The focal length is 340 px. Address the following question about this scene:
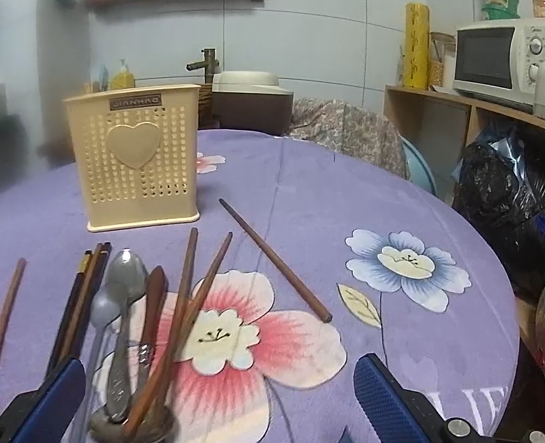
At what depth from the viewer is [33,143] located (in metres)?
0.93

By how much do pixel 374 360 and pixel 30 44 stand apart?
125.8 cm

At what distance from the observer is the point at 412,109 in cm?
135.0

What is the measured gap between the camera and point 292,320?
238mm

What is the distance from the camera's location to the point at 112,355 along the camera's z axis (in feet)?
0.61

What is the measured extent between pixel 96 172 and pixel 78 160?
0.079 ft

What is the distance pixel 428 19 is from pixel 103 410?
1450 millimetres

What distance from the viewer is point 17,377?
0.15 m

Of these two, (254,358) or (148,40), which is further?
(148,40)

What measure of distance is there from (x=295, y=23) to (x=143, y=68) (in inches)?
25.95

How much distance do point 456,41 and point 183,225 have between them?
1135 mm

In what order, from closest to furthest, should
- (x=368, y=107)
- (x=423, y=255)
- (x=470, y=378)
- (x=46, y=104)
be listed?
(x=470, y=378)
(x=423, y=255)
(x=46, y=104)
(x=368, y=107)

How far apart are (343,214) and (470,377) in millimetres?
266

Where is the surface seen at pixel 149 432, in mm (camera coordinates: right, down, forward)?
(-57, 102, 130)

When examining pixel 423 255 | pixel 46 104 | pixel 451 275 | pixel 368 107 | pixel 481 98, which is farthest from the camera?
pixel 368 107

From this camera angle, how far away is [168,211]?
1.193 feet

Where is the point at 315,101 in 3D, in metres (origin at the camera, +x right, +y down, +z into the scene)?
(0.152, -0.404, 1.075)

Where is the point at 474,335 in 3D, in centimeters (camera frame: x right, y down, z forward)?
(17.3, 8.7, 23.1)

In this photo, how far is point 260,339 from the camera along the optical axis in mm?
217

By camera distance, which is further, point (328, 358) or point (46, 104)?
point (46, 104)

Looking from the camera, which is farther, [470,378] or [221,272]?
[221,272]

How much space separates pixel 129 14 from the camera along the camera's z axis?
112.9 centimetres

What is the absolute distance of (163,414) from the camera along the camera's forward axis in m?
0.14
